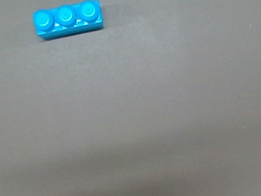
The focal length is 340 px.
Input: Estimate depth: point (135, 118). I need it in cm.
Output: 53.5 centimetres
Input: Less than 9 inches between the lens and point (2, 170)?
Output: No
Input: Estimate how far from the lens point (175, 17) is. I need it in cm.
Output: 53.3 centimetres
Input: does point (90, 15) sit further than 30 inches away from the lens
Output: No
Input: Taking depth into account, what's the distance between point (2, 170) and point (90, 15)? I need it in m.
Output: 0.279 metres
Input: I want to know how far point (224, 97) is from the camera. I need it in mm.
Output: 542 millimetres
